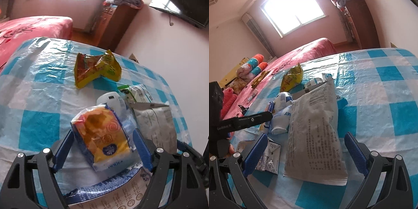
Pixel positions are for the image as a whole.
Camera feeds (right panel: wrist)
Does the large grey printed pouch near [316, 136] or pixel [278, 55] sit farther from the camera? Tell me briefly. I'd go with pixel [278, 55].
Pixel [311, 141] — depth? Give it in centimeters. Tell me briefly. Maybe 10.6 centimeters.
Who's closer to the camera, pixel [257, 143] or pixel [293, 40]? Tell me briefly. Pretty sure it's pixel [257, 143].
